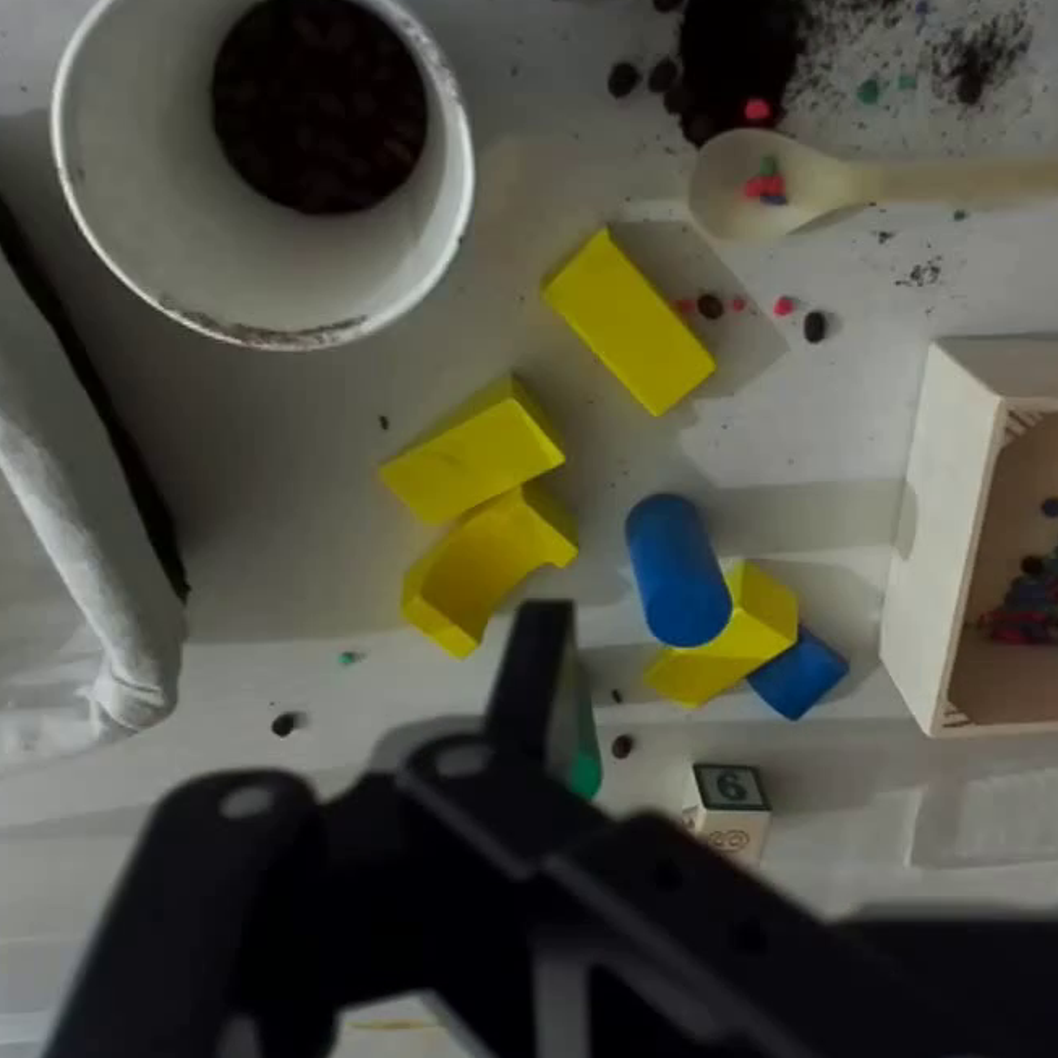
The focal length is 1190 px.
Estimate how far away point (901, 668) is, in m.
0.456
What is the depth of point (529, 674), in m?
0.134
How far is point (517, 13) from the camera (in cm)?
36.0
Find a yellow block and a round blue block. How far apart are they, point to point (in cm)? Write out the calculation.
Yellow block: at (616, 311), depth ≈ 39.0 cm
Round blue block: at (674, 563), depth ≈ 39.5 cm
Offset in the image plane ≈ 8.5 cm
Depth offset = 39.5 - 39.0 = 0.5 cm
Straight-line distance = sqrt(offset in the image plane^2 + depth offset^2) = sqrt(8.5^2 + 0.5^2) = 8.5 cm
